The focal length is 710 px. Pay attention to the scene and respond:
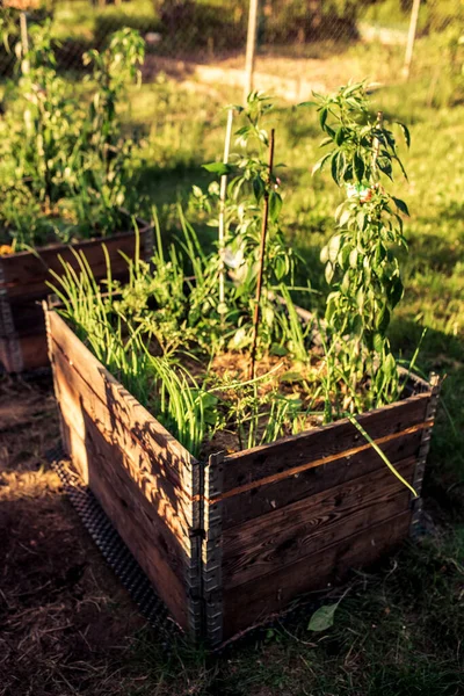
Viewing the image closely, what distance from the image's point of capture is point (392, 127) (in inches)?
301

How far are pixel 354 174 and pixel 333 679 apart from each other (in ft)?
5.28

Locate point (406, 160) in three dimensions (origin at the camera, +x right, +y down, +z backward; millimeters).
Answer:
(1682, -1805, -6867)

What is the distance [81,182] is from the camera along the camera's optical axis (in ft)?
13.7

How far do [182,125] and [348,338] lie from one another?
6.06 metres

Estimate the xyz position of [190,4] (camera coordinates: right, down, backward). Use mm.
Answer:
(-886, -7400, -15336)

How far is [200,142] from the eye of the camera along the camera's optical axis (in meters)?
7.61

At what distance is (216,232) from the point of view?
504 cm

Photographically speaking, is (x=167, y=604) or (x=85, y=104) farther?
(x=85, y=104)

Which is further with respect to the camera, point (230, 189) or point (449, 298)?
point (449, 298)

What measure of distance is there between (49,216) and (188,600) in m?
2.96

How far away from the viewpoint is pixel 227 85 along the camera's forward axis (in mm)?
10984

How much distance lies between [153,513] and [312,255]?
278cm

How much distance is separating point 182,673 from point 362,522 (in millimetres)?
809

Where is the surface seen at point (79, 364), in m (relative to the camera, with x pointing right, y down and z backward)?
(-0.60, 0.07, -2.82)

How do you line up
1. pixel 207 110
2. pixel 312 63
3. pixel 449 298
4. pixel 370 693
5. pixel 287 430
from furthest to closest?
pixel 312 63 > pixel 207 110 > pixel 449 298 > pixel 287 430 > pixel 370 693

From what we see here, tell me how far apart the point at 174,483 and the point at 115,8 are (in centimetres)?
1524

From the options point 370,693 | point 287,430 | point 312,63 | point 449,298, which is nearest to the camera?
point 370,693

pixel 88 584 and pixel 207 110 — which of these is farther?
pixel 207 110

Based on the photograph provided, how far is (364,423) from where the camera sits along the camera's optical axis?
2330 millimetres

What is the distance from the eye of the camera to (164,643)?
2.40 m

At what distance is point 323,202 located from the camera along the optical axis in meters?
5.67

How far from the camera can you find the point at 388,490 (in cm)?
258
